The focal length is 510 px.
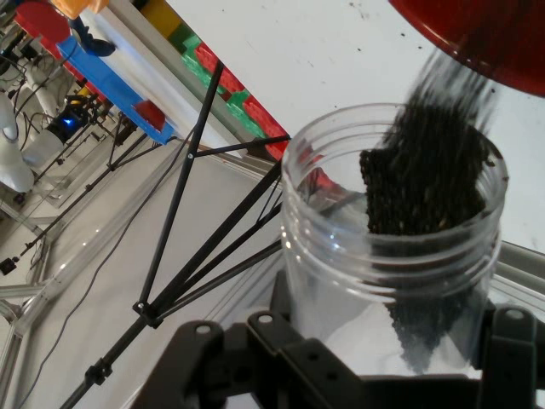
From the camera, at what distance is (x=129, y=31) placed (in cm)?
119.8

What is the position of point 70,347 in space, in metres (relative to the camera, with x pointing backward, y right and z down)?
(-2.022, -0.785, 0.553)

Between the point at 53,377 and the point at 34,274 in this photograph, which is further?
the point at 34,274

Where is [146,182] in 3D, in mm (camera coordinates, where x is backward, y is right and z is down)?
(-2873, -698, -125)

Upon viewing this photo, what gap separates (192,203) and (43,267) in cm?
173.6

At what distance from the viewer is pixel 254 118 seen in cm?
112.8

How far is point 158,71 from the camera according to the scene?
1.235m

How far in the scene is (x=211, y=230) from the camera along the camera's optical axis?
176.1 cm

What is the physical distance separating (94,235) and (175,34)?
3.864 ft

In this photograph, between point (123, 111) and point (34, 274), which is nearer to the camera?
point (123, 111)

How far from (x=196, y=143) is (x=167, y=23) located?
6.846 feet

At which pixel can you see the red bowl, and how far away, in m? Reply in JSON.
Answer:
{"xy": [485, 33], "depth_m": 0.225}

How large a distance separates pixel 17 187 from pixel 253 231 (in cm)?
80.5

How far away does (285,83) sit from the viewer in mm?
633

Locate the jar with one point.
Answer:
(341, 255)

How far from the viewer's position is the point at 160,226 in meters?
2.230

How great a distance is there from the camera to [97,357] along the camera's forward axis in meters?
1.766

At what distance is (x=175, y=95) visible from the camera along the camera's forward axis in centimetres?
130.1

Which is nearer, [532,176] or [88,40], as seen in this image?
[532,176]
